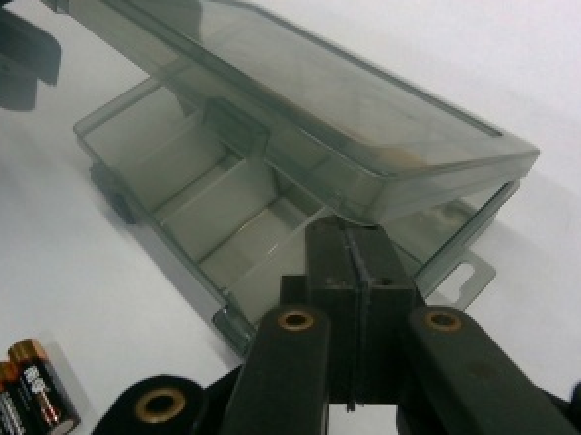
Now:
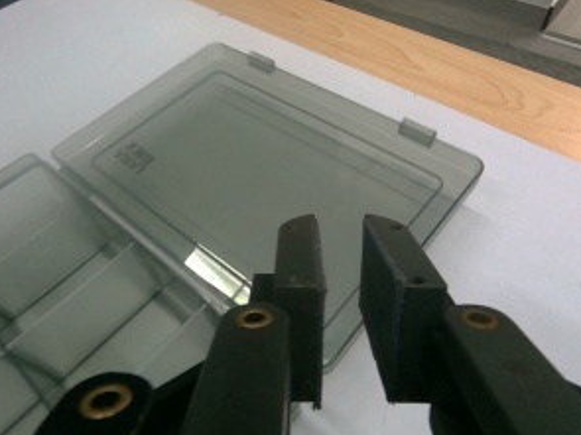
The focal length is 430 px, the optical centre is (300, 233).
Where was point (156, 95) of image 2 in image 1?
out of view
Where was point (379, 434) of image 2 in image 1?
[561, 243]
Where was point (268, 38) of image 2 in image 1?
out of view
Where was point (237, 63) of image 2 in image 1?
out of view
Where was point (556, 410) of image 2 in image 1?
on the gripper
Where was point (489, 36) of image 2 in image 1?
out of view
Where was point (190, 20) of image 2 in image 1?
out of view
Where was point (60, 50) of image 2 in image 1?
out of view
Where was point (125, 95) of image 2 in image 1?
out of view
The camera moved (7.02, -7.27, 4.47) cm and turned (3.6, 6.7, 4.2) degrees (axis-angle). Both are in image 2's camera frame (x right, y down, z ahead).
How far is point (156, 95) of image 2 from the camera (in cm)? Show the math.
Match in image 1: out of view, so can't triangulate
Depth by eye ≈ 31.9 cm
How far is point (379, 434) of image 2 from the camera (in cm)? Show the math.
Match in image 1: (561, 243)
Lens distortion: small
Without the rotation = (561, 243) rotated by (-3.6, -6.7, -4.2) degrees = (498, 252)
Shift in y = 252 - 434 = -182 px
Pixels from centre = 252 - 233 = 19 px
Depth = (focal length * move down - pixels from centre * move ahead) / shift = (430 * (-7.27) - 19 * 4.47) / (-182) = (-3126.1 - 84.93) / (-182) = -3211.03 / (-182) = 17.6 cm
